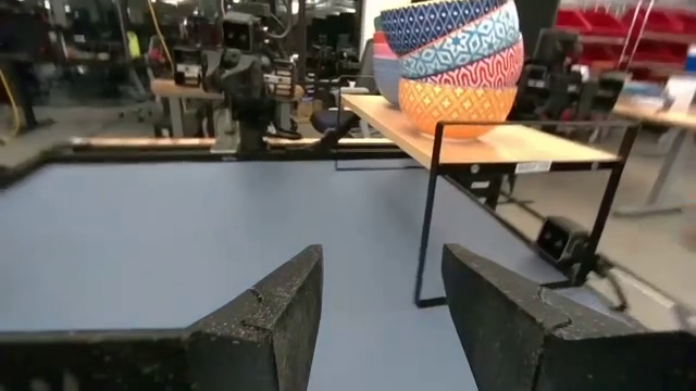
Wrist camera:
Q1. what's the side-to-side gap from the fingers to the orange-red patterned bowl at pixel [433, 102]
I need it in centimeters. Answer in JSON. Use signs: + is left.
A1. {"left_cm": -6.6}

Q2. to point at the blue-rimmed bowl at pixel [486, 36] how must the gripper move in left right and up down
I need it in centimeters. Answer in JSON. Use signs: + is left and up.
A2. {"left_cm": -10.5, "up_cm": 8.4}

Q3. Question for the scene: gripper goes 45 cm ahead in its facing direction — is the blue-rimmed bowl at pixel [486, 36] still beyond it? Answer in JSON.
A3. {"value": false}

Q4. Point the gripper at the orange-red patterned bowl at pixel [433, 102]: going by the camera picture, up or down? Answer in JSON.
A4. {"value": "up"}

